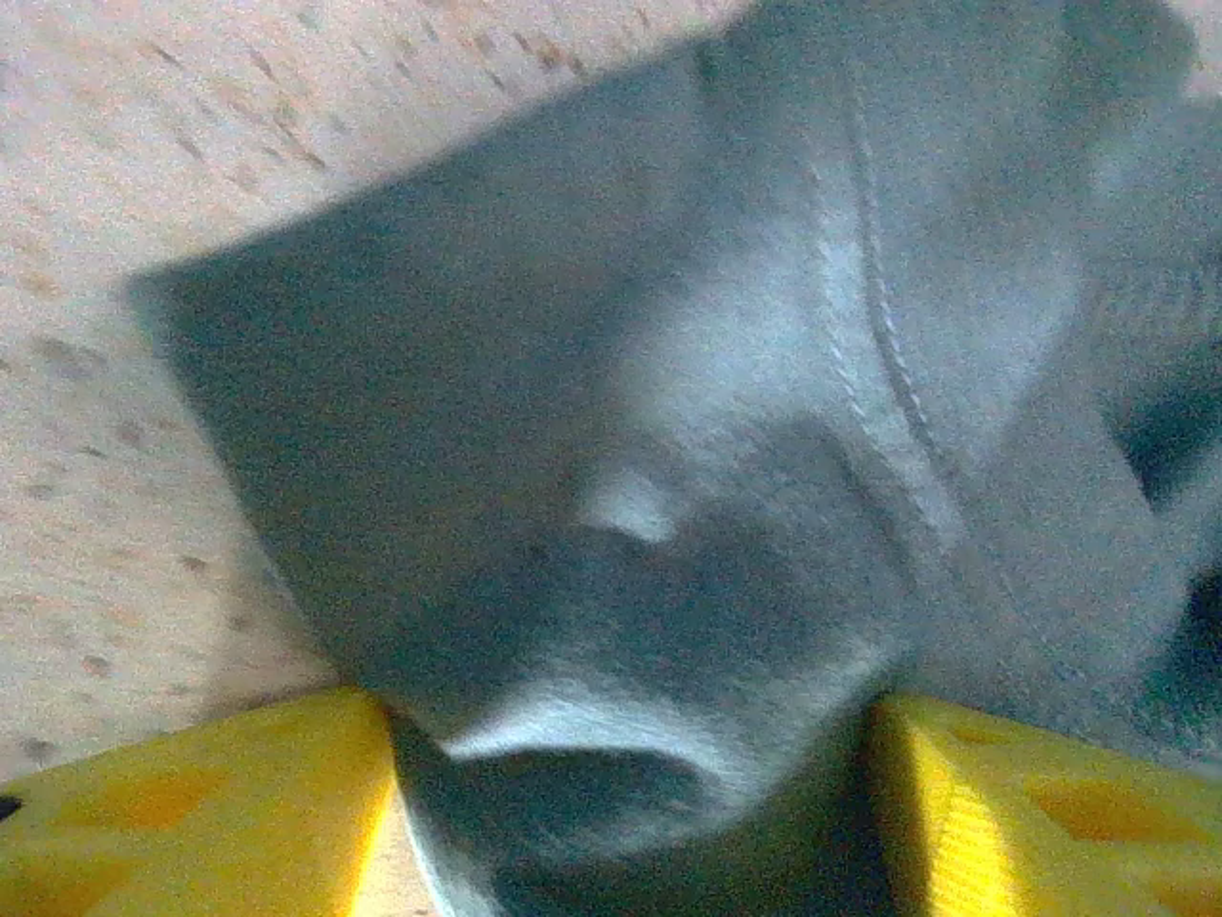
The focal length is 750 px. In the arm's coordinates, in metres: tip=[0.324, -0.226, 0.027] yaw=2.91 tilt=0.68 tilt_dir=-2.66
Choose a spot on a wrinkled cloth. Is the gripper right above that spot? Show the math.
Wrinkled cloth: at (770, 390)
Where the gripper would land: (621, 730)
Error right in the image ≈ 0.027 m
Error up in the image ≈ 0.043 m
Image right, in the arm's axes = (cos(yaw), sin(yaw)) = (cos(2.91), sin(2.91)) = (-0.973, 0.230)
Image up, in the arm's axes = (-sin(yaw), cos(yaw)) = (-0.230, -0.973)
Move = error right * image right + error up * image up = 0.027 * (-0.973, 0.230) + 0.043 * (-0.230, -0.973) = (-0.036, -0.036) m
New position = tip + move = (0.324, -0.226) + (-0.036, -0.036) = (0.288, -0.262) m
Length of the move = sqrt((-0.036)^2 + (-0.036)^2) = 0.051 m
Lined up (within 0.02 m)? 0.051 >= 0.02, so no
